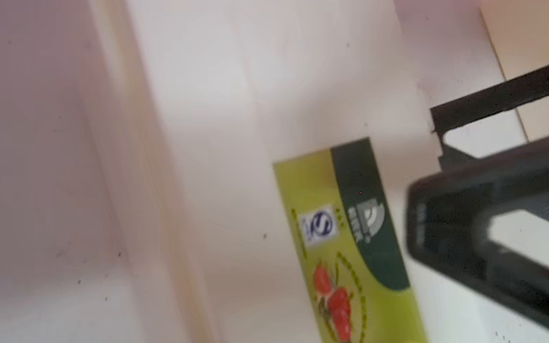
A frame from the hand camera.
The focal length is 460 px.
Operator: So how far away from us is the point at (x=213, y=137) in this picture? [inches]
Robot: Approximately 4.4 in.
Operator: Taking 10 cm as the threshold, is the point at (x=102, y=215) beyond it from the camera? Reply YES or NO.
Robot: YES
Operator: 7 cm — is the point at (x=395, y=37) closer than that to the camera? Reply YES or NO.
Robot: NO
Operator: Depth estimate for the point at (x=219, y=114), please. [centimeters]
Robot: About 11.4 cm from the camera.
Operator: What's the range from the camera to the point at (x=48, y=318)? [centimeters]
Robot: The point at (x=48, y=318) sits about 16.8 cm away.
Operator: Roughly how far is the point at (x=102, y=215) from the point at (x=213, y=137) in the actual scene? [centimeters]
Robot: Straight line: 8.7 cm.
